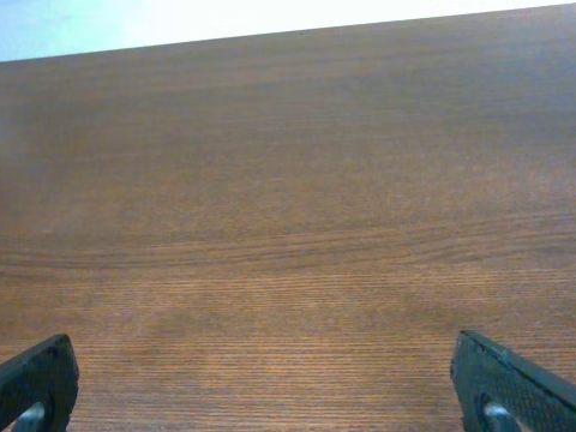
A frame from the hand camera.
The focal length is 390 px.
### does the camera sit more than 90 centimetres from point (339, 132)
No

### Which of these two is further from the camera: point (100, 294), point (24, 67)?
Point (24, 67).

### how far away is point (112, 384) from the camera in this shot
Point (112, 384) sits about 22.4 centimetres away.

### I want the one farther from the camera, point (49, 48) or point (61, 207).
Point (49, 48) is more distant.

